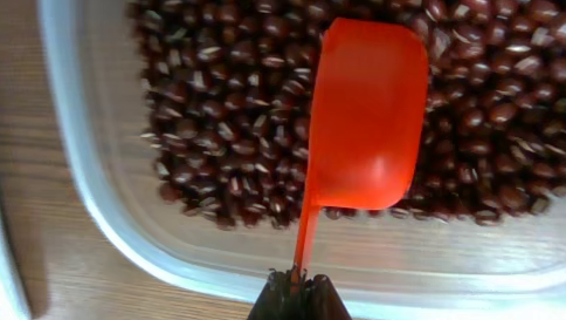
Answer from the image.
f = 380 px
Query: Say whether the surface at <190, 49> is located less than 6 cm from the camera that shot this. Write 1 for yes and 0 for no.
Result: 0
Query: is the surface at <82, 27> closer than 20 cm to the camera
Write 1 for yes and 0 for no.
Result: 1
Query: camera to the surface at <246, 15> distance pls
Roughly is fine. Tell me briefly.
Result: Approximately 12 cm.
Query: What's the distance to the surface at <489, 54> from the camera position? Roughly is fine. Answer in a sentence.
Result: It's about 10 cm away.
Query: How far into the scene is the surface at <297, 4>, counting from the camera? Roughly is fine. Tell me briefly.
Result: Roughly 11 cm.
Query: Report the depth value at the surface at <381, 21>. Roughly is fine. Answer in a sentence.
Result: The camera is 11 cm from the surface at <381, 21>.
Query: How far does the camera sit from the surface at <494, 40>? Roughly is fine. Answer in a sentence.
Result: Its depth is about 10 cm.
